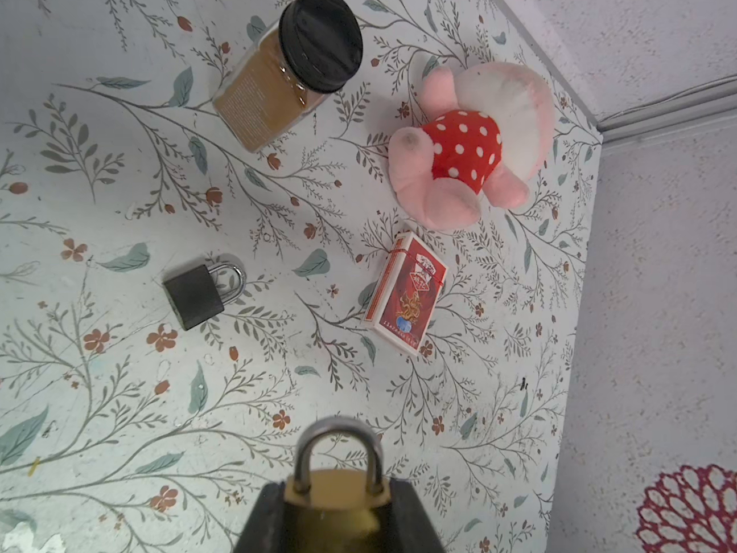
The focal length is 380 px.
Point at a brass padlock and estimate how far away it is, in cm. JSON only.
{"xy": [336, 500], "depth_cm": 8.3}
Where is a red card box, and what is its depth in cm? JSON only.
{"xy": [408, 286], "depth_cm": 33.9}
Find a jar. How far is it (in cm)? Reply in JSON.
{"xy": [302, 61], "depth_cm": 18.7}
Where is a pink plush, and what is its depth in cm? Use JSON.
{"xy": [480, 147], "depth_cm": 32.1}
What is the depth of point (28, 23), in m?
0.206
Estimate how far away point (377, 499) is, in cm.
8.3
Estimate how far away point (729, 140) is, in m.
0.519
